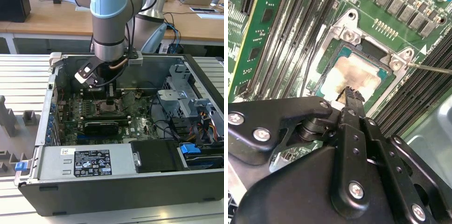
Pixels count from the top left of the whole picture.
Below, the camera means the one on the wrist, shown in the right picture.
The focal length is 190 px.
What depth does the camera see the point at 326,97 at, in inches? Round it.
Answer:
7 in
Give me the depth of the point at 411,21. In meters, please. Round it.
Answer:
0.14 m
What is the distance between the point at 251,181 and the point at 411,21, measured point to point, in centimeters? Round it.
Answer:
15 cm
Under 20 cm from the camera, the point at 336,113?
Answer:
yes
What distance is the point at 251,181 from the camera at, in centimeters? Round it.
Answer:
6 cm
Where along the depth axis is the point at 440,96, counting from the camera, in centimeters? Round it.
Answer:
18 cm
